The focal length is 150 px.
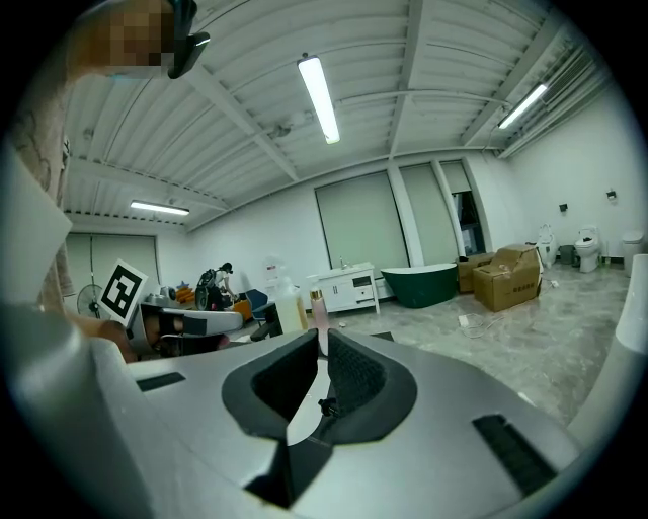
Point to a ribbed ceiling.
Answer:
(425, 62)

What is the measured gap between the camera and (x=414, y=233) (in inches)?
101.66

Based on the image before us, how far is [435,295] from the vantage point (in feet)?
6.39

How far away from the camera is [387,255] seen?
281.3 cm

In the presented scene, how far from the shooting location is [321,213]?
3.07 meters

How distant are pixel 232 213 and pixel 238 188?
834 millimetres

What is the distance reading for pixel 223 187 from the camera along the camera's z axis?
2.62 meters

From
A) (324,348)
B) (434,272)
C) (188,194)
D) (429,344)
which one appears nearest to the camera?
(324,348)

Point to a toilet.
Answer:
(587,246)

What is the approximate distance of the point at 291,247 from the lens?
3106 mm

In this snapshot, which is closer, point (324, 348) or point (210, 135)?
point (324, 348)

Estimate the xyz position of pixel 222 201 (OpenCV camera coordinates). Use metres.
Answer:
(-2.401, -1.293, 3.072)

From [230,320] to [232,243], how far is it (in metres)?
3.89

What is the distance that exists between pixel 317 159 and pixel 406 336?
3.13m

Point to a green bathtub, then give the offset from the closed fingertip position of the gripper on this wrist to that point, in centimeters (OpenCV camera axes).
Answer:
[444,283], offset (178.7, 34.6, 180.0)

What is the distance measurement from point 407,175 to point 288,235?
275.8 cm

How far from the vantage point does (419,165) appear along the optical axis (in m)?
2.60

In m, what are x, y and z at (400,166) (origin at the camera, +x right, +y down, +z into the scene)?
(1.538, -1.826, 2.665)

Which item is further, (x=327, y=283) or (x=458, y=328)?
(x=327, y=283)

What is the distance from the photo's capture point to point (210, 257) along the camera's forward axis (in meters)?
3.56

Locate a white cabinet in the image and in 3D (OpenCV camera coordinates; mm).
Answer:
[346, 289], at (351, 527, 2396)
